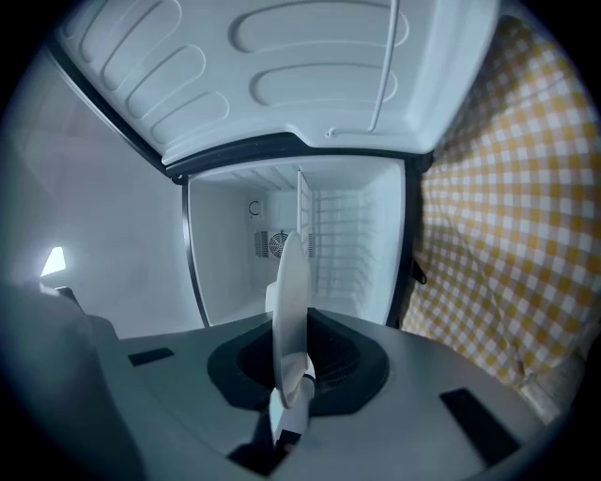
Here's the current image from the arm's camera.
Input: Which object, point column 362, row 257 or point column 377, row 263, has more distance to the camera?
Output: Point column 362, row 257.
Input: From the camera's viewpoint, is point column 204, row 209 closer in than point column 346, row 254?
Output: Yes.
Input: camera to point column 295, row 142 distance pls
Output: 155 millimeters.
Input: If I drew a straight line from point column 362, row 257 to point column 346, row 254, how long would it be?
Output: 50 millimeters.
